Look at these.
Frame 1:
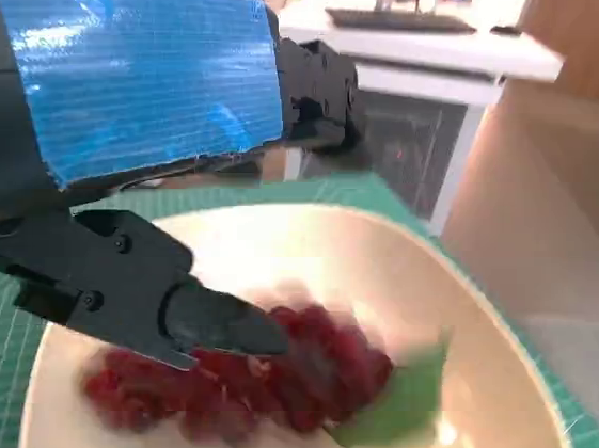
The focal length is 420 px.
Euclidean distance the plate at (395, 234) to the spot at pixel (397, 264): 2 centimeters
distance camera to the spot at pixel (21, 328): 27 centimeters
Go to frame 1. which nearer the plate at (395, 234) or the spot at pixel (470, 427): the spot at pixel (470, 427)
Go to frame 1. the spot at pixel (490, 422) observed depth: 21 centimeters
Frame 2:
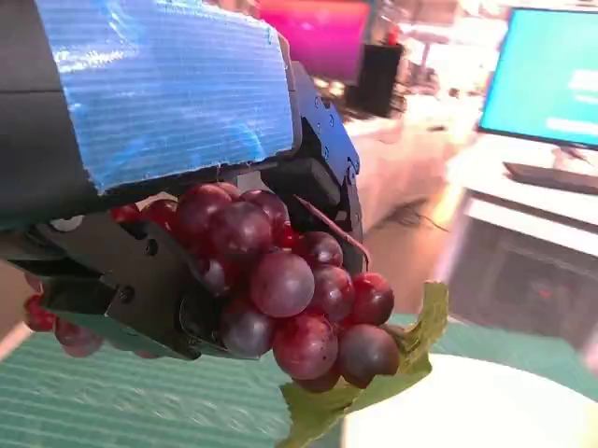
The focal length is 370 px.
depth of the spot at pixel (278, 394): 33 centimeters
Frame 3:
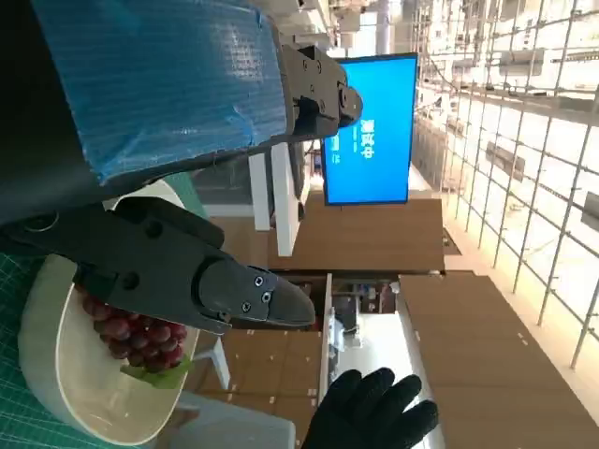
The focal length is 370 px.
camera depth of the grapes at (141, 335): 33 centimeters
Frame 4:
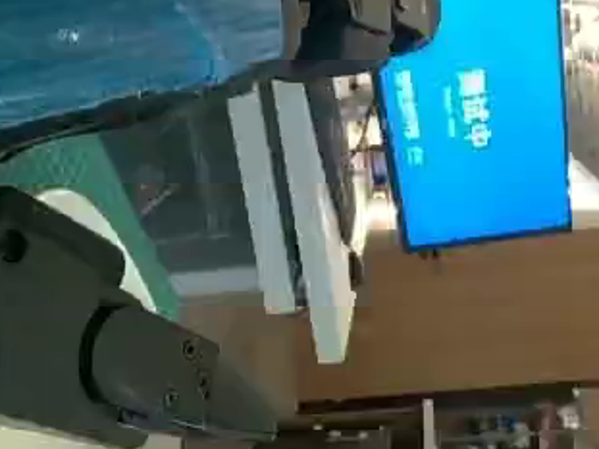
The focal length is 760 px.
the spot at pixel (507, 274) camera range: 345 centimeters
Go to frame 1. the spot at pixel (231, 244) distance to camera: 29 centimeters
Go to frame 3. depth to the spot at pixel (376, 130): 128 centimeters
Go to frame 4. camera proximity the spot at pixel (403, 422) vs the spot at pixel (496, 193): the spot at pixel (496, 193)
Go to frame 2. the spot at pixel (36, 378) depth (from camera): 30 centimeters
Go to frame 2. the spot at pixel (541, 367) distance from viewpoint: 41 centimeters
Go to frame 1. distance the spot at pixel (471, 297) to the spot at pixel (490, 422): 7 centimeters
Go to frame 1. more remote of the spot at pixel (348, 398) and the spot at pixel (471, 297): the spot at pixel (471, 297)
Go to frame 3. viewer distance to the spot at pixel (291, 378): 222 centimeters
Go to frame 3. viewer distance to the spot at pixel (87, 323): 33 centimeters
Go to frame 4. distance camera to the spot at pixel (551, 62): 128 centimeters
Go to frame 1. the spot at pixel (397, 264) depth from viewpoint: 28 centimeters
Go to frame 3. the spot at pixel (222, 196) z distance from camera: 159 centimeters
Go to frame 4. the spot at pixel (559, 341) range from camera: 325 centimeters
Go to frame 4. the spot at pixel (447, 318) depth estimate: 339 centimeters
